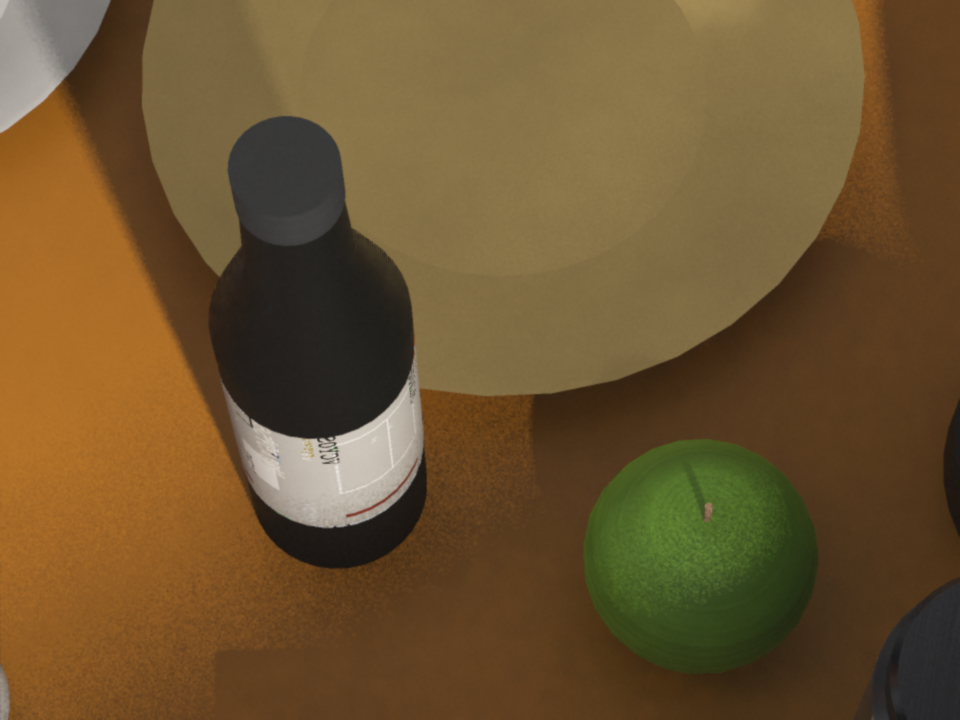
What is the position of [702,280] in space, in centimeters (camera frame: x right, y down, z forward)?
(7.7, -2.7, 93.4)

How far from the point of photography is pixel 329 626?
902 millimetres

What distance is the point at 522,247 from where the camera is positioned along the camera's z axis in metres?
0.95

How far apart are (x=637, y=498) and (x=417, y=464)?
75 mm

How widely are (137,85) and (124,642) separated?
0.698 feet

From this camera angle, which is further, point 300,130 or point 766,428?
point 766,428

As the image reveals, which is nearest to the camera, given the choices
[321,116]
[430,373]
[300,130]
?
[300,130]

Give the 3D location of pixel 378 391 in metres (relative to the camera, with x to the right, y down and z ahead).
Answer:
(-0.030, 0.009, 0.793)

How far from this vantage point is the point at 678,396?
93.4 cm

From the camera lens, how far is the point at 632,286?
0.94m

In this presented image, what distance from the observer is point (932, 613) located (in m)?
0.77

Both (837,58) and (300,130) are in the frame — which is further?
(837,58)

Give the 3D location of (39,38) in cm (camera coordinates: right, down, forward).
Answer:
(-16.0, -11.7, 98.2)

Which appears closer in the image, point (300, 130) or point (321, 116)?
point (300, 130)

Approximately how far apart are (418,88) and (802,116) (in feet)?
0.46

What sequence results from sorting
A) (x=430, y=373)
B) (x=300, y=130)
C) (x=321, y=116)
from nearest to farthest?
(x=300, y=130) < (x=430, y=373) < (x=321, y=116)

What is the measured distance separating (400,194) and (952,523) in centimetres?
22.5

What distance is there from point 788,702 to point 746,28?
0.25 metres

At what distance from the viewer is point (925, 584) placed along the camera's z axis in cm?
90.5

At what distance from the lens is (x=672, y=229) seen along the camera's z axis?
95.3cm

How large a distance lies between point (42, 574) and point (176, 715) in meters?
0.07

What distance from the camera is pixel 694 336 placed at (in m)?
0.92

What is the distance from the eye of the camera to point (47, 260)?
959 mm
